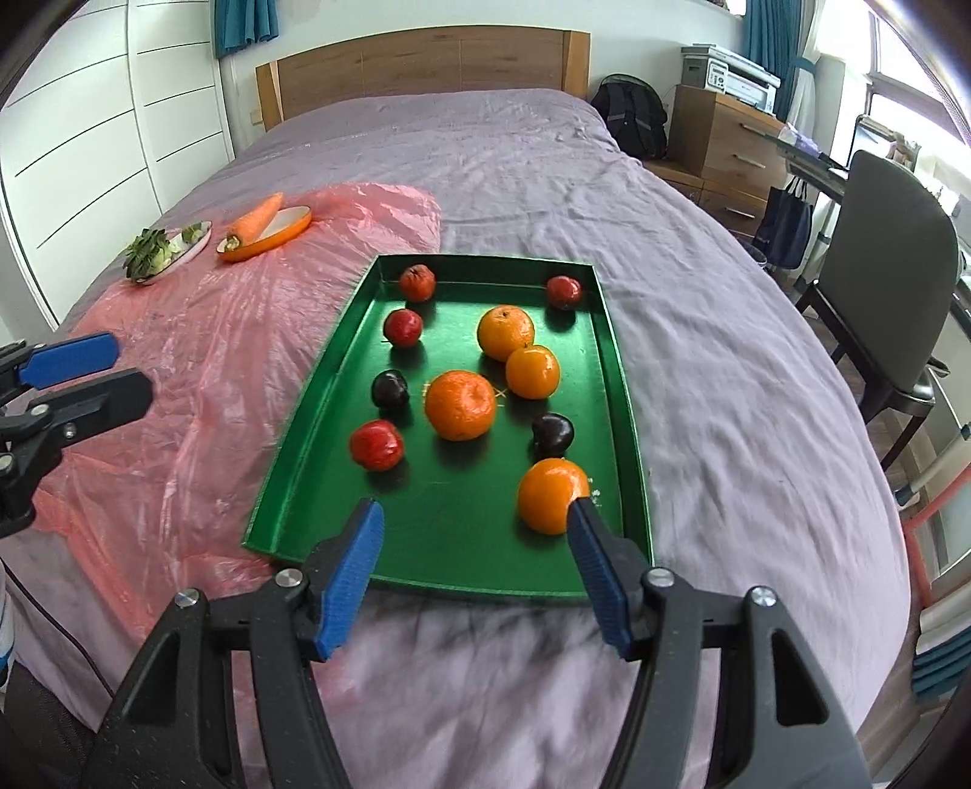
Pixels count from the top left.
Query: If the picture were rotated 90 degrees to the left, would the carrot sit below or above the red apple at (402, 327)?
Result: below
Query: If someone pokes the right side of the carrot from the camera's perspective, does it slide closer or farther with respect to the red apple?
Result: farther
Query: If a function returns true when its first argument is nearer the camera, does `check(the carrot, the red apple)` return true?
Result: no
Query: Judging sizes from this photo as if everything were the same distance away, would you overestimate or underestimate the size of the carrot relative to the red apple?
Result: underestimate
